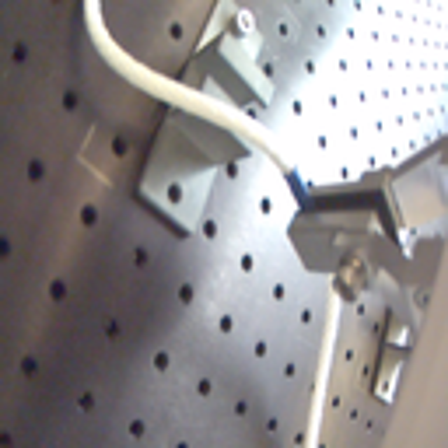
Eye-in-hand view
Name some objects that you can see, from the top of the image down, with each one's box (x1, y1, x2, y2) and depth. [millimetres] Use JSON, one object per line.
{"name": "gray metal bracket", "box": [136, 0, 273, 234], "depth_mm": 151}
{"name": "gray metal bracket", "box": [371, 308, 413, 406], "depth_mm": 246}

